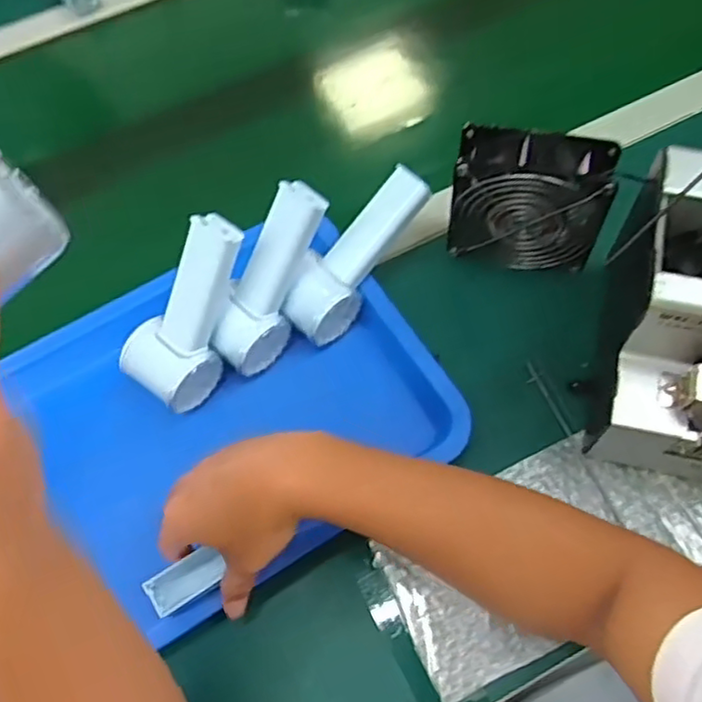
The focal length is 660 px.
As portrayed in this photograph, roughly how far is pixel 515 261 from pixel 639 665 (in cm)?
32.2

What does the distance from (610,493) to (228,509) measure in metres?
0.281

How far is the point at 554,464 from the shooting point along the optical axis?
0.490 meters

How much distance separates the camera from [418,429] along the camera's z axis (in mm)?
524

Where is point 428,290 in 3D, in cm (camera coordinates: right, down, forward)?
(7.1, -5.3, 59.5)

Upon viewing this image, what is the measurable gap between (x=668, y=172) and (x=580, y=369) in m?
0.172

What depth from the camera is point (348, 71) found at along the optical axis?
1.594m

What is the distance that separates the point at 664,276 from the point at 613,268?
0.273 feet

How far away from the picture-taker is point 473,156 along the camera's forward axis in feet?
1.616

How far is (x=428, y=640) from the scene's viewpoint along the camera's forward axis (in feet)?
1.476

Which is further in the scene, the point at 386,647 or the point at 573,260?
the point at 573,260

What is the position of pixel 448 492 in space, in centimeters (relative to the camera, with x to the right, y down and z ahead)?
(5.7, 8.2, 37.6)

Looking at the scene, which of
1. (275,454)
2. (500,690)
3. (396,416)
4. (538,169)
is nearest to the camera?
(275,454)

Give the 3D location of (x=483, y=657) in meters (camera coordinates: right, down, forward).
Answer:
(0.091, 0.210, 0.440)

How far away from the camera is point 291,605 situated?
18.45 inches

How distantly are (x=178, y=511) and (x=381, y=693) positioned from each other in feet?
0.611

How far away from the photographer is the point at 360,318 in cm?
55.2

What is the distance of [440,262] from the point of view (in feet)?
1.930

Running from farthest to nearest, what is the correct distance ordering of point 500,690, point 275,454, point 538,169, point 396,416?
point 396,416 > point 538,169 > point 500,690 > point 275,454

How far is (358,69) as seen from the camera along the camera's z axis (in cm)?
154.9

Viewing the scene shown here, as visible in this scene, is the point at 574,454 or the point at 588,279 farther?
the point at 588,279

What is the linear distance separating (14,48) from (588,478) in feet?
2.521

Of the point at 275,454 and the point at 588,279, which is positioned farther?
the point at 588,279
